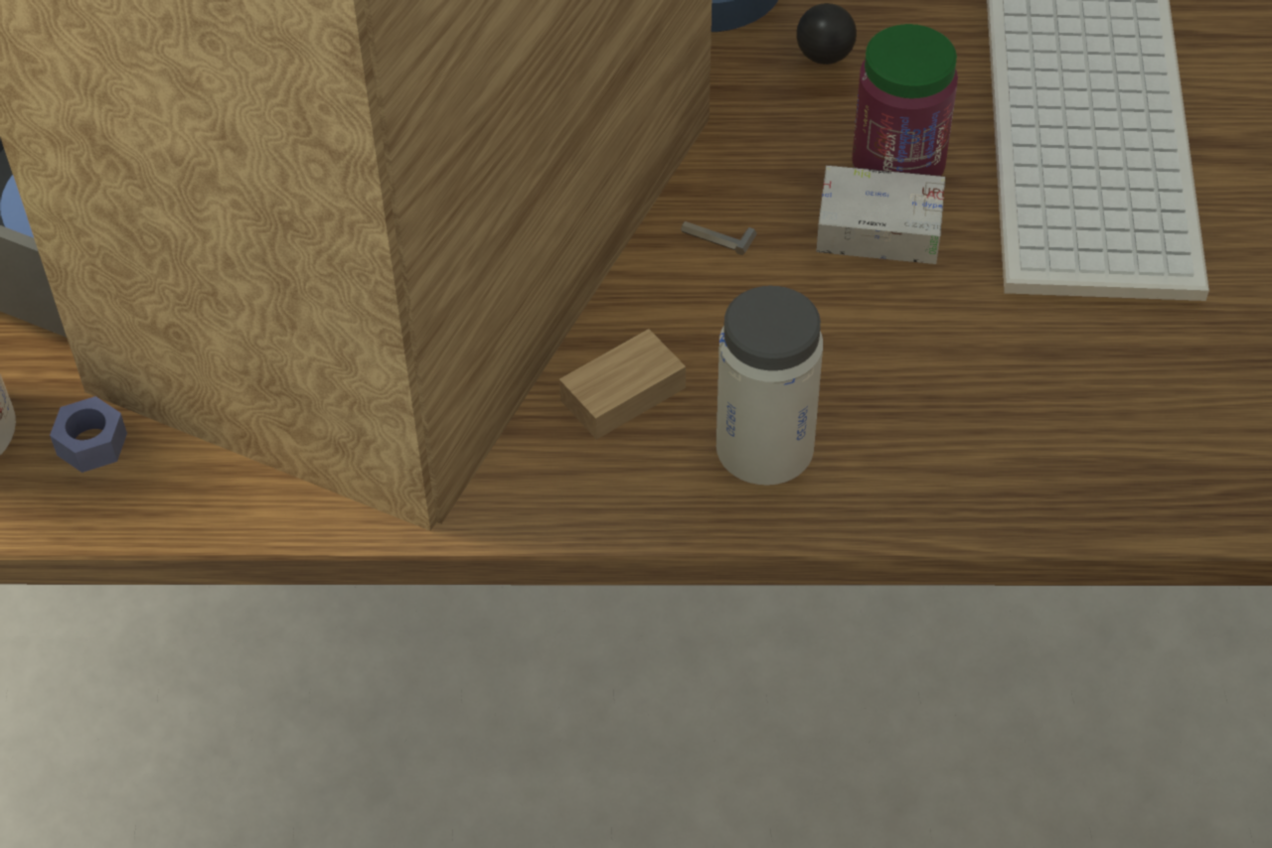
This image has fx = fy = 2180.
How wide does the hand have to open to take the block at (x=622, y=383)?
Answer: 0.04 m
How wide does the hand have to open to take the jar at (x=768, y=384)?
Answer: 0.06 m
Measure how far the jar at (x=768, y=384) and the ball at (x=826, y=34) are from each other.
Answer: 0.38 m
